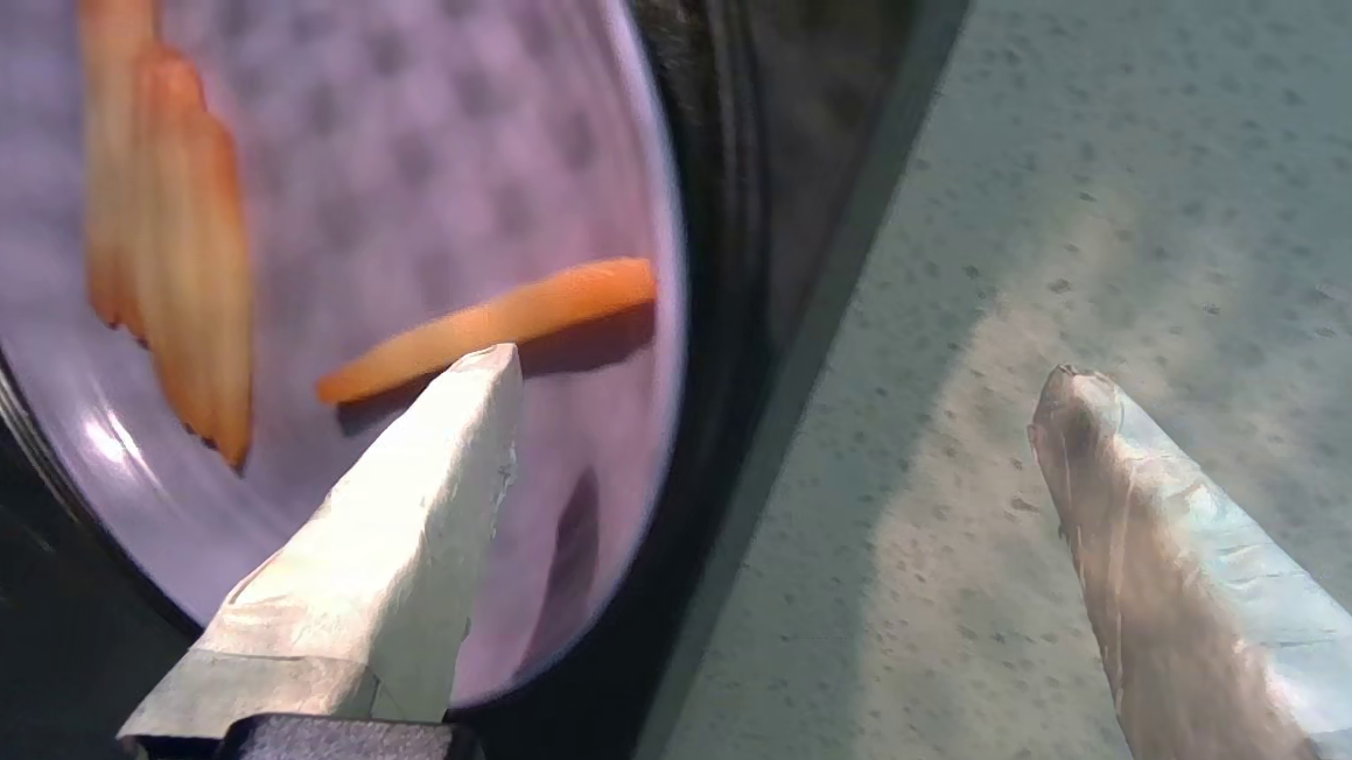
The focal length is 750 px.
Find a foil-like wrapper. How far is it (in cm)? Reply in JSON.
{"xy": [1261, 689], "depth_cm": 7.3}
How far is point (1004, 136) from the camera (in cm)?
15.6
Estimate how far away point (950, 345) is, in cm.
17.1
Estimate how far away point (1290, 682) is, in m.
0.07
